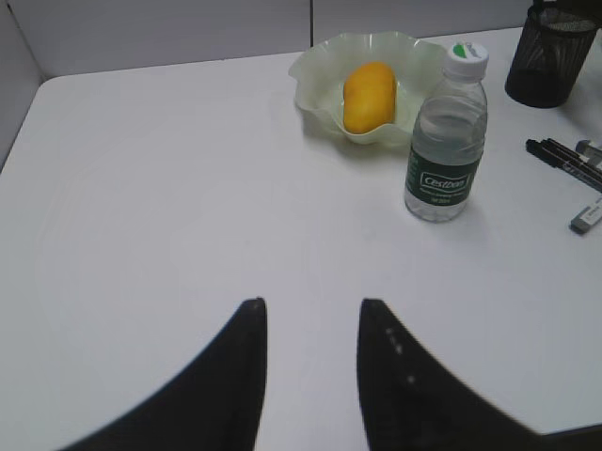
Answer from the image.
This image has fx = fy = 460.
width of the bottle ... 57 millimetres
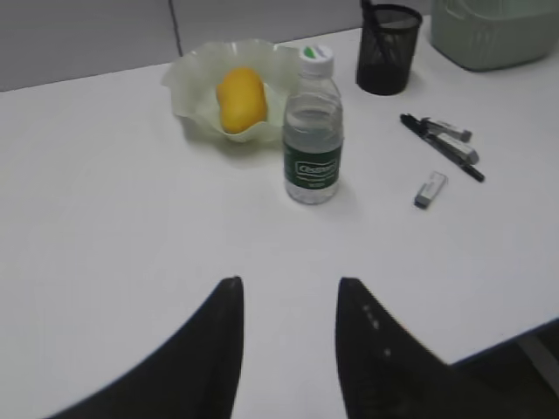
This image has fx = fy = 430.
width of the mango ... 57 millimetres
